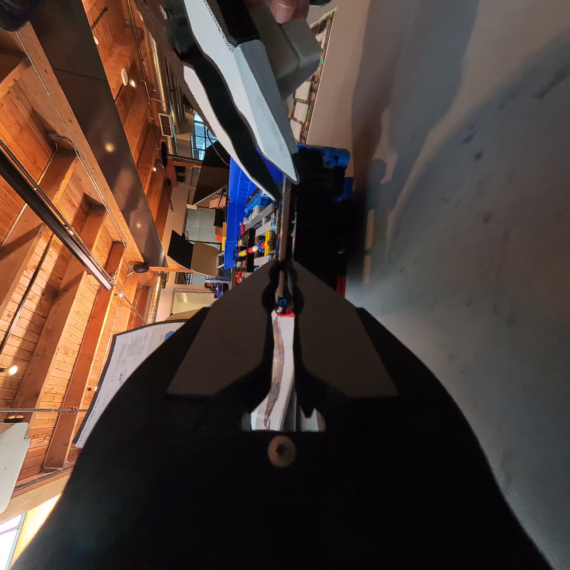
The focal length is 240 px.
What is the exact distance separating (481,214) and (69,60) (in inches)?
187.32

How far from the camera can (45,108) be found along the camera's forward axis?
334.1 centimetres

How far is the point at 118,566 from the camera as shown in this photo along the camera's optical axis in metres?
0.037

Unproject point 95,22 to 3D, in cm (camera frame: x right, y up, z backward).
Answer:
(-354.6, 491.4, -448.1)

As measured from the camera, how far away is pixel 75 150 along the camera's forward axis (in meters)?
3.898

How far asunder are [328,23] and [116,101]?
6.814 meters

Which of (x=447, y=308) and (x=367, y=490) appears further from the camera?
(x=447, y=308)

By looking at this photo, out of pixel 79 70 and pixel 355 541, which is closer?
pixel 355 541

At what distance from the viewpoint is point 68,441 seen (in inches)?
161.74

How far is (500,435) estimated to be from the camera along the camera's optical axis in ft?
0.280

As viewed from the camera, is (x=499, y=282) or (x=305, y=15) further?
(x=305, y=15)

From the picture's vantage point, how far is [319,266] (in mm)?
156

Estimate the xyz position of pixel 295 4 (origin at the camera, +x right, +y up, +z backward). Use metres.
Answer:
(0.005, 0.146, -0.125)

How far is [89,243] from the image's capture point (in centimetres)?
460.2

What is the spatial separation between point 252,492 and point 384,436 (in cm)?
3.1

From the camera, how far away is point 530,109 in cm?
8.2

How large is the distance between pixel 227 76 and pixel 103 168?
217.99 inches

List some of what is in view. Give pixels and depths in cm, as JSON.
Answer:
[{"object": "blue bin", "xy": [237, 191], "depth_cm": 65.6}]
